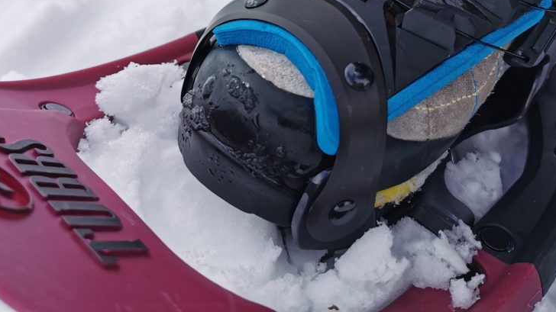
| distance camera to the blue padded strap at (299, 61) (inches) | 18 |
